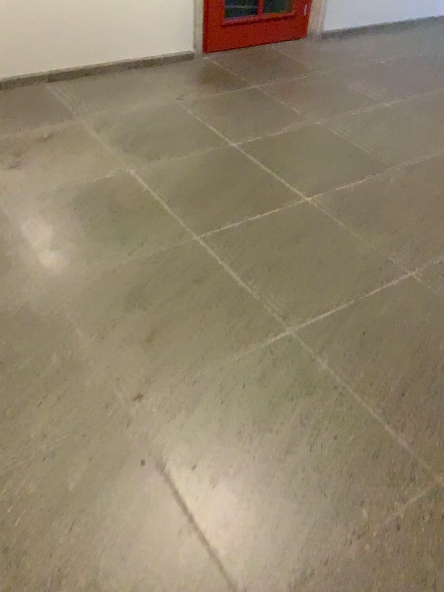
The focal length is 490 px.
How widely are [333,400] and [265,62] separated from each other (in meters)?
3.40

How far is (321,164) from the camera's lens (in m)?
2.88

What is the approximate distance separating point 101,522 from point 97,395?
1.36 ft

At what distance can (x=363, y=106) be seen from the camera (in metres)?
3.57

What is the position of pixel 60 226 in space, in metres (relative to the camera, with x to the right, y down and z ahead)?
(-0.75, -0.29, 2.29)

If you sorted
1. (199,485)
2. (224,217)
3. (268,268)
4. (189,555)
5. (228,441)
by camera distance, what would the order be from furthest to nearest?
1. (224,217)
2. (268,268)
3. (228,441)
4. (199,485)
5. (189,555)

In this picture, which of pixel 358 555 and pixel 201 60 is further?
pixel 201 60

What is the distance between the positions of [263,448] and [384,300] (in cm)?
87

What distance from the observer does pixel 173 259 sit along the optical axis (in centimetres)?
215

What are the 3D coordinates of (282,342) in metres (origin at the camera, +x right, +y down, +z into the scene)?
(0.23, 0.20, 1.83)

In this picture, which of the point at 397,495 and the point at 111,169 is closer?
the point at 397,495

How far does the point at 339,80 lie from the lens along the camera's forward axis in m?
3.94

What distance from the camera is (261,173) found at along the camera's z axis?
2.75 metres

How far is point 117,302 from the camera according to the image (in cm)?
193

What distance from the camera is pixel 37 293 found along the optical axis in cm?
195

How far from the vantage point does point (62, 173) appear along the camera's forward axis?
8.68ft

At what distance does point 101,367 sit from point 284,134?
2.09 metres

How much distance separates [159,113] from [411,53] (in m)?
2.76

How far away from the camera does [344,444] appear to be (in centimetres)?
153

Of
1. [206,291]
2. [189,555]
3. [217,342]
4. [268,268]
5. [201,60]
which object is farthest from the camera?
[201,60]

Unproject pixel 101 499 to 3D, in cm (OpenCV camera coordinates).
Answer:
(-33, 58, 136)

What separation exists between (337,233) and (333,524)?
4.59 feet

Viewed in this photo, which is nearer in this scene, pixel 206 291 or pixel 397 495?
pixel 397 495
